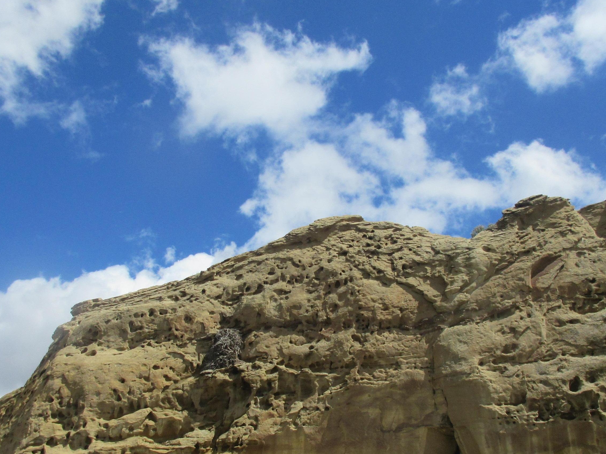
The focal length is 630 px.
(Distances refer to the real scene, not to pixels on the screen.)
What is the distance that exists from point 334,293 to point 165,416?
21.3 ft

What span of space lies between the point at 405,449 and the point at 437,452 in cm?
91

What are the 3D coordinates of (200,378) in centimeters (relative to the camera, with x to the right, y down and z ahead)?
(-328, 486, 1979)

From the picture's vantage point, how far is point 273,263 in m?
22.2

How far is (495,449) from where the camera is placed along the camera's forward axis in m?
15.1

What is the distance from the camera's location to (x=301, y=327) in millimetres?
19704

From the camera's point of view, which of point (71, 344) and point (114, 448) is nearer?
point (114, 448)

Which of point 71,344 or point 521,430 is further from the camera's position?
point 71,344

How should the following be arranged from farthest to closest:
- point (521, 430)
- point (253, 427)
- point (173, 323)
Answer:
point (173, 323)
point (253, 427)
point (521, 430)

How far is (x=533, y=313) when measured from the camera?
16.7m

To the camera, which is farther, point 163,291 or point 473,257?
point 163,291

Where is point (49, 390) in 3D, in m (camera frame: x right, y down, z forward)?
(-8.12, 5.27, 20.03)

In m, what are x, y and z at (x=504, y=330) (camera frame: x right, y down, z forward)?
(5.54, 2.87, 16.78)

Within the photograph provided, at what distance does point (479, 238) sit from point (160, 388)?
11417 millimetres

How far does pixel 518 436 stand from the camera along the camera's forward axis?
1490 centimetres

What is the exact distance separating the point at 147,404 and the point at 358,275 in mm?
7857

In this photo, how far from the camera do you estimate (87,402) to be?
1930 centimetres

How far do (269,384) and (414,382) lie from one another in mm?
4435

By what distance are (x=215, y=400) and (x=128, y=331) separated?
4535mm

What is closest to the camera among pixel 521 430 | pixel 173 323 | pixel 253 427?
pixel 521 430

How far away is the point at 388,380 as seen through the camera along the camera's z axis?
17.4m

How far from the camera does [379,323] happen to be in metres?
18.8

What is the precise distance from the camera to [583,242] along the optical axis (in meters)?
17.8
